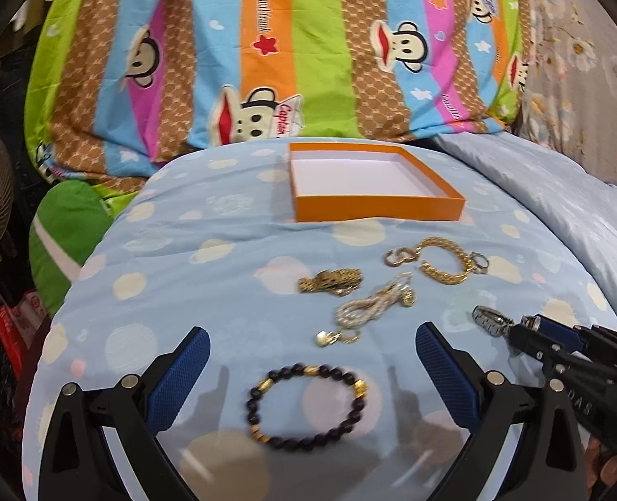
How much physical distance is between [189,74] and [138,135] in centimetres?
19.4

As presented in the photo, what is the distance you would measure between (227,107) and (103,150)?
0.997 ft

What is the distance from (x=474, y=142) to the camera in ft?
1.656

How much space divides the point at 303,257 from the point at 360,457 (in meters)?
0.165

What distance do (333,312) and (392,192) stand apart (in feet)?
0.707

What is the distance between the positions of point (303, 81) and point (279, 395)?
60.9 centimetres

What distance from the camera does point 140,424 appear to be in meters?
0.045

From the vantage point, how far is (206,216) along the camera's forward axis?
0.278m

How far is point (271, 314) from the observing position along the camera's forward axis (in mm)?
177

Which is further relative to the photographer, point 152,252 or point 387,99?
point 387,99

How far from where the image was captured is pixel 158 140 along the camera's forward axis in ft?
1.600

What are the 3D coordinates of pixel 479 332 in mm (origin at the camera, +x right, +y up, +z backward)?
(134, -64, -158)

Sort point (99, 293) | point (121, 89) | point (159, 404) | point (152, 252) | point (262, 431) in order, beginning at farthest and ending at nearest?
point (121, 89) > point (152, 252) > point (99, 293) > point (262, 431) > point (159, 404)

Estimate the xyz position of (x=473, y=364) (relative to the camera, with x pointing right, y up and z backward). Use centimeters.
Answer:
(6.0, -4.1, -7.1)

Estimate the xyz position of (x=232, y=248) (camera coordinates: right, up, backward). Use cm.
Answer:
(-7.1, 0.2, -23.2)

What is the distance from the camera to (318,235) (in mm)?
247

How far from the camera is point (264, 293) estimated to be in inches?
7.56

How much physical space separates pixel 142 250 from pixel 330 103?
51.2cm

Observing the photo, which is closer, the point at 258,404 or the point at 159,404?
the point at 159,404

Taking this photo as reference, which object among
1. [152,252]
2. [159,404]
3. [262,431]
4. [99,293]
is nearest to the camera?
[159,404]

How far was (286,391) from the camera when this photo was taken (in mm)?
133

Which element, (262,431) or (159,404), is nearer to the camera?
(159,404)

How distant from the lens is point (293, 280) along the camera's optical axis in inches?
7.99
